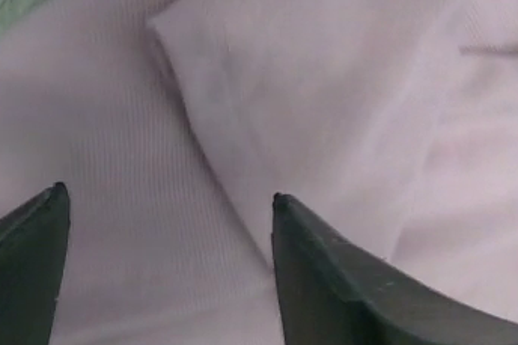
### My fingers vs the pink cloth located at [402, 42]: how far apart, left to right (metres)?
Right by 0.081 m.

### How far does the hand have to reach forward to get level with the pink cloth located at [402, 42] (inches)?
3.1 in.

